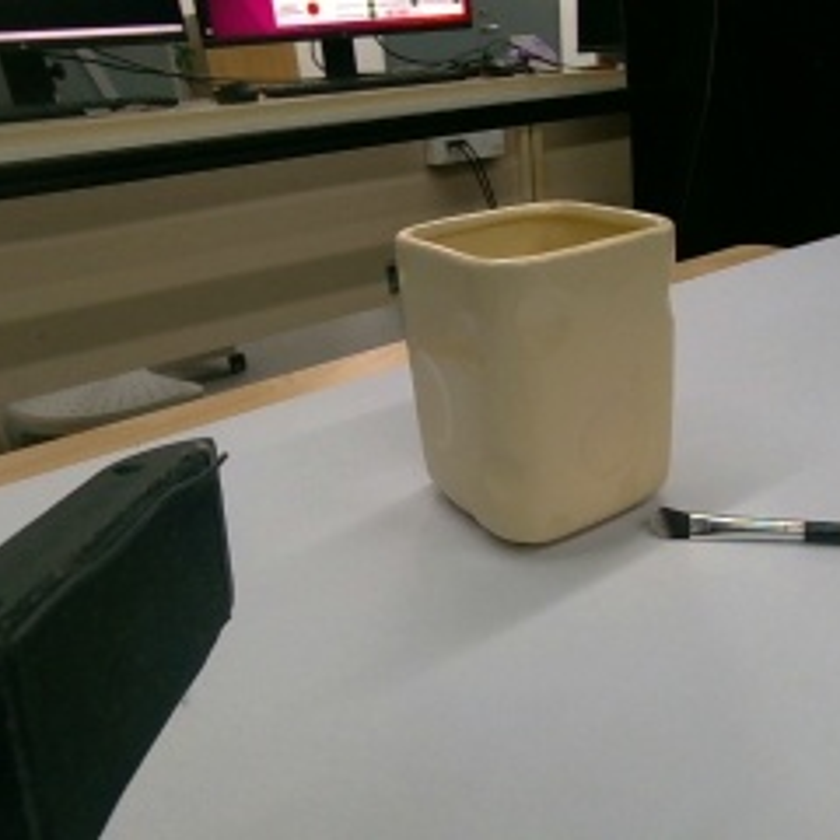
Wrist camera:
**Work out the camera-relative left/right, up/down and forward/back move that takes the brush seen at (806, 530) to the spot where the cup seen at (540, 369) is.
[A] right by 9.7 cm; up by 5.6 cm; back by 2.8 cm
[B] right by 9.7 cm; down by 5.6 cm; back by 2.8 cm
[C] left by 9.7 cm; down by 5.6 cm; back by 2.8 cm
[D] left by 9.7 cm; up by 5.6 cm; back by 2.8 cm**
[D]

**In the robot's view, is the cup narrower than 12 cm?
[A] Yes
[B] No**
[A]

